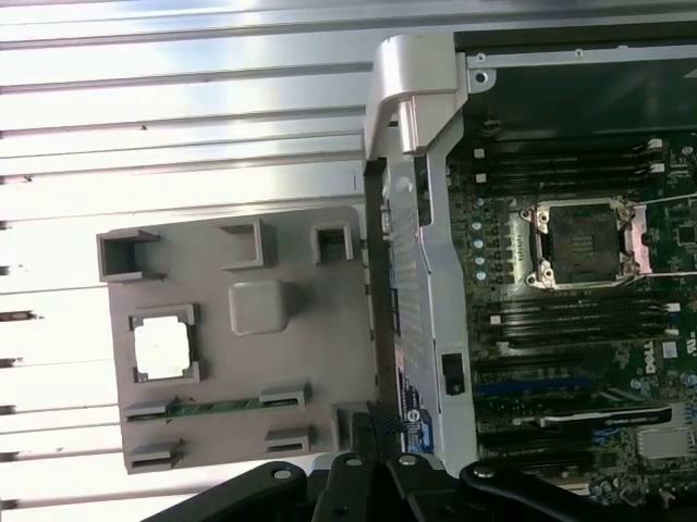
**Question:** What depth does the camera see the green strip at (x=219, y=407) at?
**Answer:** 0.356 m.

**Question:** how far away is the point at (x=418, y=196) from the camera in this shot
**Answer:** 0.225 m.

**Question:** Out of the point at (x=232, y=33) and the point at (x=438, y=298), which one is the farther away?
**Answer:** The point at (x=232, y=33).

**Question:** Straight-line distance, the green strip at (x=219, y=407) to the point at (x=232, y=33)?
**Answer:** 0.326 m.

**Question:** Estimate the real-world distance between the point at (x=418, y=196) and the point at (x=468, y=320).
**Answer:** 0.168 m.

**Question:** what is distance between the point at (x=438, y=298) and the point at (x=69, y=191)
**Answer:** 0.340 m.

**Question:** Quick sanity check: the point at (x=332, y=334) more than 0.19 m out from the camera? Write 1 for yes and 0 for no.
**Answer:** 1

